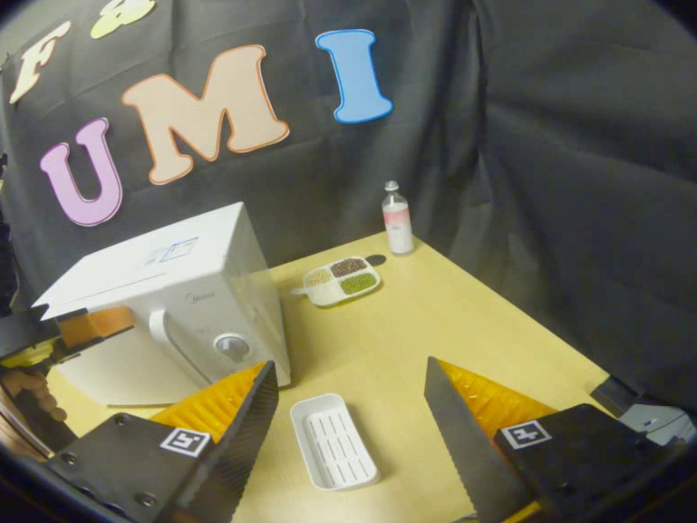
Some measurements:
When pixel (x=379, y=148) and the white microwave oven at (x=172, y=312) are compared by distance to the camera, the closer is the white microwave oven at (x=172, y=312).
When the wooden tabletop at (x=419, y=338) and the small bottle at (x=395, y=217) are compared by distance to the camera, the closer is the wooden tabletop.
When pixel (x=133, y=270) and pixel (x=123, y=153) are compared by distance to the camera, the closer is pixel (x=133, y=270).
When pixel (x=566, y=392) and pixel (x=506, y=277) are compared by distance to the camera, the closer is pixel (x=566, y=392).
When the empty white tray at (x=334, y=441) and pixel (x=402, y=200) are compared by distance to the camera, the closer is the empty white tray at (x=334, y=441).
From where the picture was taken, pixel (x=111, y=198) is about five hundred forty-six millimetres away.
